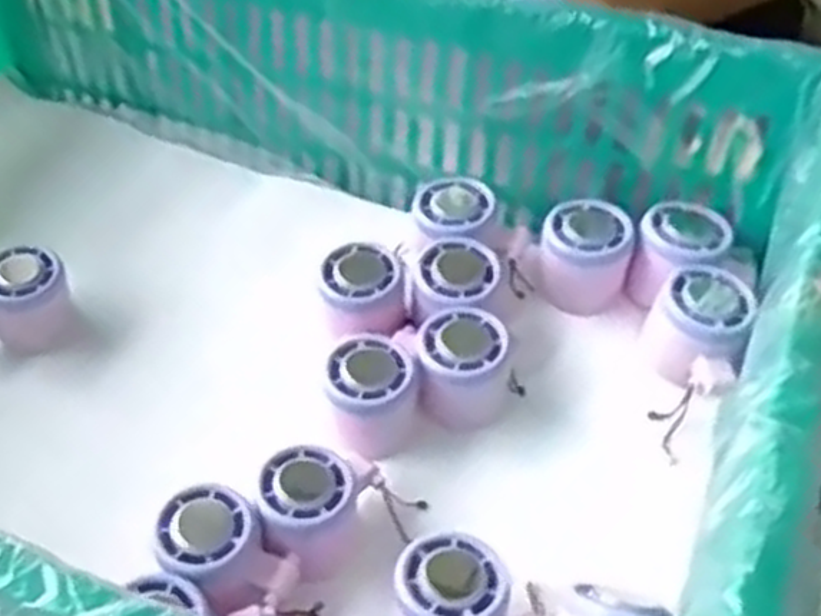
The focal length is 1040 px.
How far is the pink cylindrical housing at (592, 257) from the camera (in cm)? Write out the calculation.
Opposite edges: (586, 198), (586, 315)
Actual span ≈ 7.7 cm
Apparent span = 315 - 198 = 117 px
Depth = focal length * actual span / apparent span = 1040 * 7.7 / 117 = 68.4 cm
